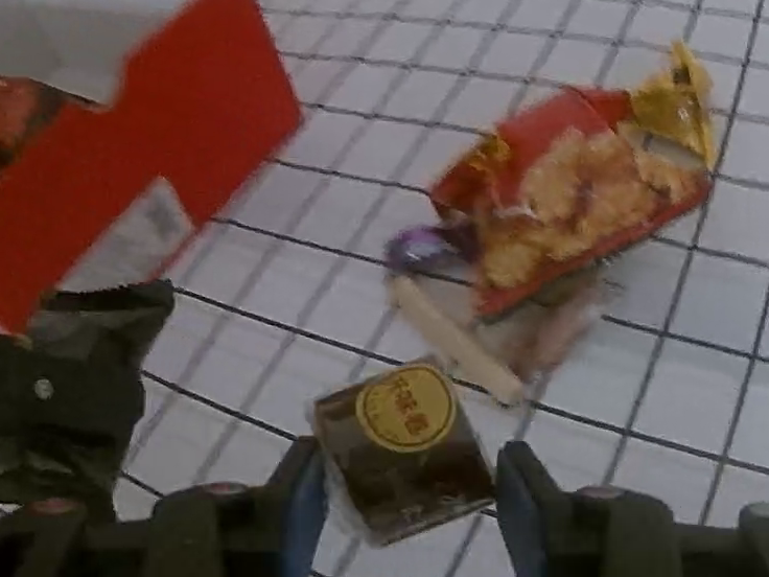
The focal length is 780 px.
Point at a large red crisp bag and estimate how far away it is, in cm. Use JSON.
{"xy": [566, 183], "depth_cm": 28.2}
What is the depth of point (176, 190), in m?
0.369
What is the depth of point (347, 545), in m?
0.269
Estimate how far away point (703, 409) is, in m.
0.271
